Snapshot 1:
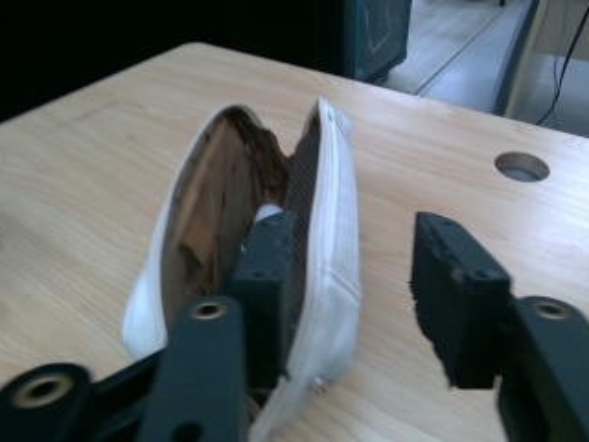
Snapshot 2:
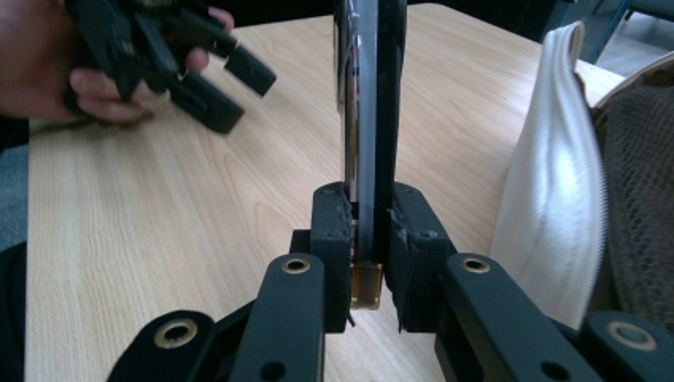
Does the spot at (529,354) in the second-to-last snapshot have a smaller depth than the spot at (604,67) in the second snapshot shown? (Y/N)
Y

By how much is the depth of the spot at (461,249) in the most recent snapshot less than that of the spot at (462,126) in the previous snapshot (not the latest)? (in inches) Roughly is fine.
9 inches

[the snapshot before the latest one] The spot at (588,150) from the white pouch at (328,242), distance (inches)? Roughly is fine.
approximately 14 inches

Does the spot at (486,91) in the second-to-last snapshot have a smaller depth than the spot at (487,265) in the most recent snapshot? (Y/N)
N

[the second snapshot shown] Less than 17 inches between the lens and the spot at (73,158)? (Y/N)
Y

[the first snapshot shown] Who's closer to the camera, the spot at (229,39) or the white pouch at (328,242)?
the white pouch at (328,242)

